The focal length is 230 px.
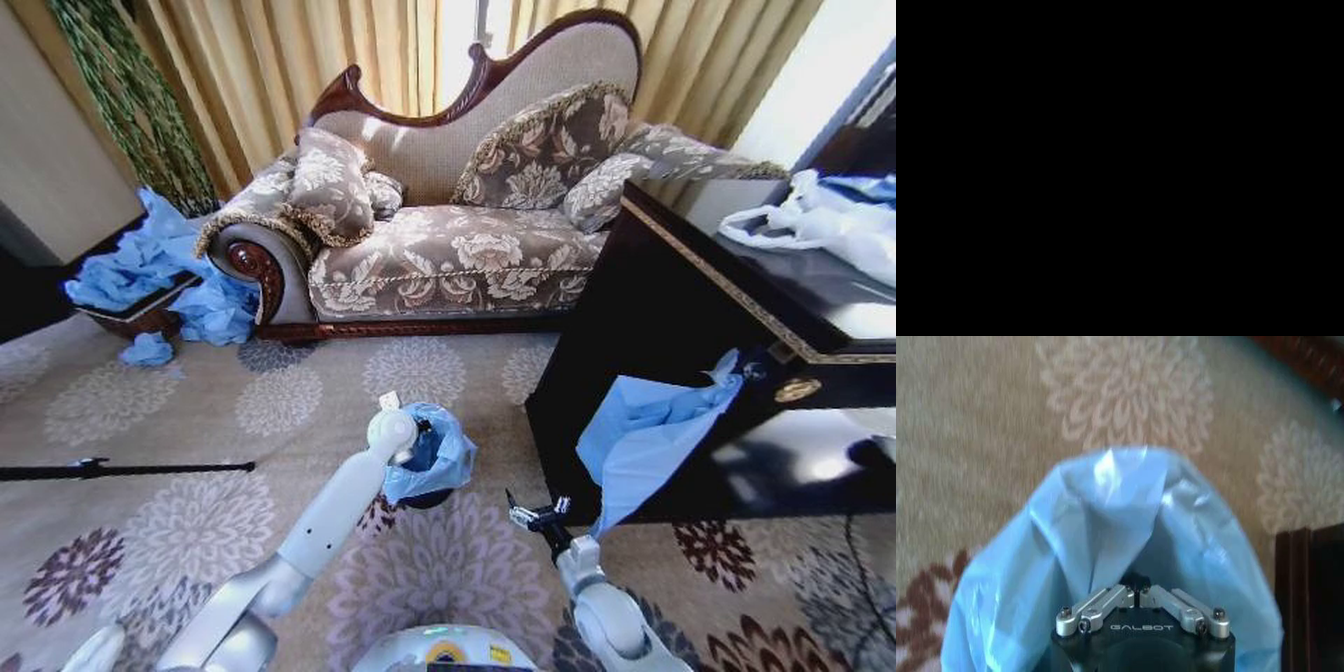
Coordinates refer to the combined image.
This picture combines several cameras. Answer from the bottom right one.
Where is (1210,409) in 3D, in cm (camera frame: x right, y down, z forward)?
(22.5, -19.1, 59.3)

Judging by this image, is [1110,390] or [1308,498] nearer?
[1110,390]

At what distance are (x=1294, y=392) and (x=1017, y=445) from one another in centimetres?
81.0

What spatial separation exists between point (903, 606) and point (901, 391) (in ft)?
0.858

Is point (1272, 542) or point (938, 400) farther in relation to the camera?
point (1272, 542)

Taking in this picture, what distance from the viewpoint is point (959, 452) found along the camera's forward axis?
38.8 cm

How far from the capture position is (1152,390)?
54.6 cm

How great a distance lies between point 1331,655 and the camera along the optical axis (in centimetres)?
41.8

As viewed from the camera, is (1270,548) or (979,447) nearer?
(979,447)

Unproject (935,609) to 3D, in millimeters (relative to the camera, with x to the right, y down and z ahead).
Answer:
(-276, 113, 334)

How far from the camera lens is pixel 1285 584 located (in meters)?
0.518

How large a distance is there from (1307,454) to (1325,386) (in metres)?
0.140

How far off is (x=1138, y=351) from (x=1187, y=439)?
0.202 metres

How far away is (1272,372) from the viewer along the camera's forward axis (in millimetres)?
702

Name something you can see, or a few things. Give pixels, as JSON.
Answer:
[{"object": "garbage bag", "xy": [1106, 518]}]

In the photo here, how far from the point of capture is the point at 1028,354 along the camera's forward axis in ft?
1.520

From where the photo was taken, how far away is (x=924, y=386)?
1.282ft

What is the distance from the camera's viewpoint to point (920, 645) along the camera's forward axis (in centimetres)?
32.0
